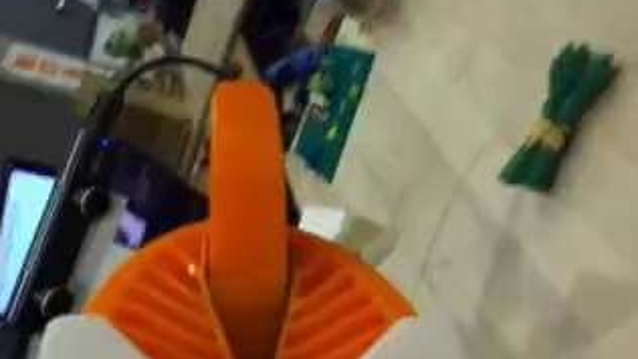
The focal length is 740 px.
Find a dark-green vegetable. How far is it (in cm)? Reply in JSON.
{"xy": [560, 109], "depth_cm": 46.5}
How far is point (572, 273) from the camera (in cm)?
44.6
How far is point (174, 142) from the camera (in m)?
2.560
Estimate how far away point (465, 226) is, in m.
0.570
